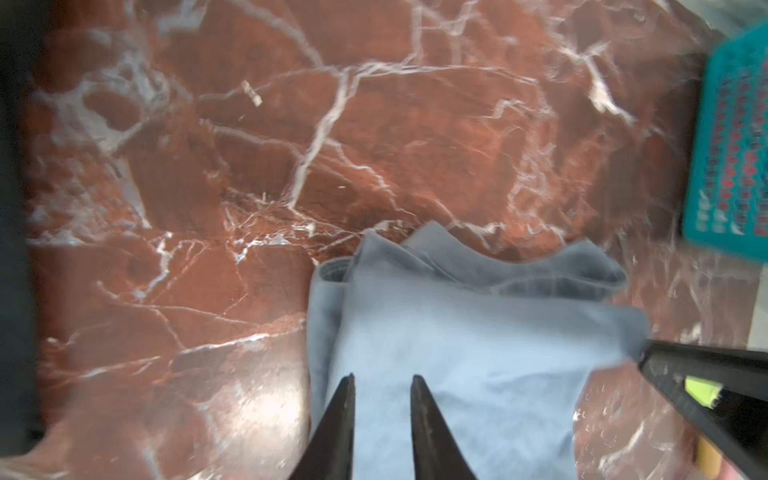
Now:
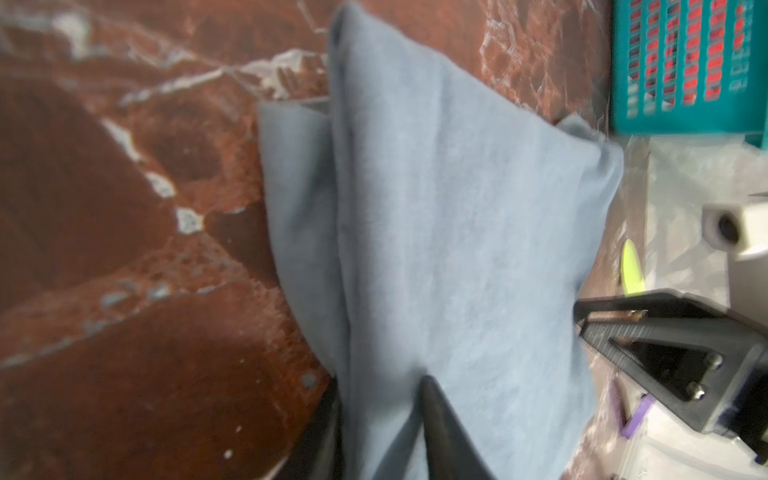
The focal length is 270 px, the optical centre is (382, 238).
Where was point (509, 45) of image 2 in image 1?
[540, 188]
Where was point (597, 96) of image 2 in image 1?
[659, 208]
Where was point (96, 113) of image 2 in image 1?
[310, 255]
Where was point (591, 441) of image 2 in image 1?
out of view
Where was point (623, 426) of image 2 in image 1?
out of view
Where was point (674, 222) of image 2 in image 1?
out of view
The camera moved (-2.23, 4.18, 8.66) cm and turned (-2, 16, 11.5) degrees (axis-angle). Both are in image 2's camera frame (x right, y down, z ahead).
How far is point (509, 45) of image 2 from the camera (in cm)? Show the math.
Same point in image 1: (540, 188)
Lens distortion: small, but non-square pixels can throw off triangulation
Estimated depth ≈ 16.0 cm
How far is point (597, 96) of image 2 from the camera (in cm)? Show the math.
Same point in image 1: (659, 208)
Lens distortion: small, but non-square pixels can throw off triangulation
Estimated depth ≈ 27.1 cm
